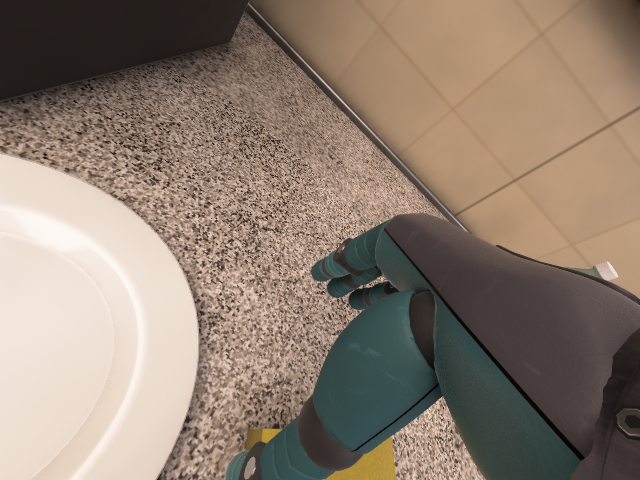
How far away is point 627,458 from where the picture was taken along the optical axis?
0.122ft

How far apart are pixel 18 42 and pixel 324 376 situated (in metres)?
0.298

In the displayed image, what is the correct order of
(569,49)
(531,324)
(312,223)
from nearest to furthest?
(531,324) → (312,223) → (569,49)

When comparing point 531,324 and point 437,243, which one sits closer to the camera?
point 531,324

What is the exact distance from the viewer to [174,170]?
30.5 centimetres

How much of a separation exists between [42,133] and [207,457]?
10.85 inches

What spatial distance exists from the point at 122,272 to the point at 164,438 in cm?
11.2

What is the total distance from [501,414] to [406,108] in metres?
0.589

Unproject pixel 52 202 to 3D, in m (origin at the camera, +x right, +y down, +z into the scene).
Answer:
(-0.184, -0.026, 0.215)

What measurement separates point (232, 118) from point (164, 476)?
36.0 centimetres

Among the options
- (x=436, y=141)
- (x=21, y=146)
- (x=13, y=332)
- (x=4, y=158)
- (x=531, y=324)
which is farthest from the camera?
(x=436, y=141)

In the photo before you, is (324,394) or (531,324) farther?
(324,394)

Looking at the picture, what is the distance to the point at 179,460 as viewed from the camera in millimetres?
203

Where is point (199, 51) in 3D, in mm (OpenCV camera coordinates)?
(-161, -252, 416)

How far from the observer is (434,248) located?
0.299 feet

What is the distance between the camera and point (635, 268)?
0.592 m

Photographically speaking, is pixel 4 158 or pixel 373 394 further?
pixel 4 158

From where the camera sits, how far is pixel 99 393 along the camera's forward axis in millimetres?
191

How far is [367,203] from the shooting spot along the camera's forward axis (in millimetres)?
492

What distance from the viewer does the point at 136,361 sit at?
0.665ft

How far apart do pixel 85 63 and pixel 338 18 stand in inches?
15.71

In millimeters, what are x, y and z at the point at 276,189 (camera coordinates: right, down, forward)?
(-53, -62, 380)

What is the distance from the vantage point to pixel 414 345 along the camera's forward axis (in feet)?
0.249
